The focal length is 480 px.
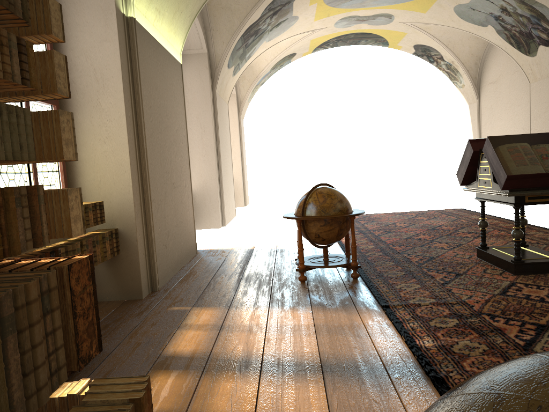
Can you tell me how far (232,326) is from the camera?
208 inches

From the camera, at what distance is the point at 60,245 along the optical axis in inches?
205

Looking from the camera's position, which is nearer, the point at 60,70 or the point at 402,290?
the point at 60,70

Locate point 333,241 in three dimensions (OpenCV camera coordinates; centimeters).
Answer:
(90, 40, 721)

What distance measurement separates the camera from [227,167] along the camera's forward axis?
53.4 ft

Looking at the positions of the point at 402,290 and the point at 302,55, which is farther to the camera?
the point at 302,55

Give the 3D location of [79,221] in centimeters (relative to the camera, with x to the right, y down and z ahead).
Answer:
(-109, 4, 265)

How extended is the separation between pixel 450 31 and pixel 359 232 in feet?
41.2

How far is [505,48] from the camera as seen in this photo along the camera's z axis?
17.5 meters

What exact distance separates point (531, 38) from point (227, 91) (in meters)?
10.3

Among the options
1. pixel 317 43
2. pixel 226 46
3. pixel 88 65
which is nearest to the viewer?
pixel 88 65

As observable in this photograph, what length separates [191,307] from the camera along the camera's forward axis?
20.2 feet

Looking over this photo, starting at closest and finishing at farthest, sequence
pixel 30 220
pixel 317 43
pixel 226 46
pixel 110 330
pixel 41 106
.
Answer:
pixel 30 220
pixel 110 330
pixel 41 106
pixel 226 46
pixel 317 43

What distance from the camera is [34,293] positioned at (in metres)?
2.17

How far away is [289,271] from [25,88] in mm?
5982

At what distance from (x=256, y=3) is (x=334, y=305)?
33.9 ft

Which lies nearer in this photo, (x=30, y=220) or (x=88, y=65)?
(x=30, y=220)

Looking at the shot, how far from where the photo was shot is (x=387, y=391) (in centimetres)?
357

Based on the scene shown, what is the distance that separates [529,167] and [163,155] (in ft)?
18.1

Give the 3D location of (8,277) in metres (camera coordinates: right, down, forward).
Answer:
(-1.31, 0.31, 2.34)

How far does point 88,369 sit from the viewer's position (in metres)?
4.35

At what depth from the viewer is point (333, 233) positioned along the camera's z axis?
23.1 feet

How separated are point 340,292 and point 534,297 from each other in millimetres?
2314
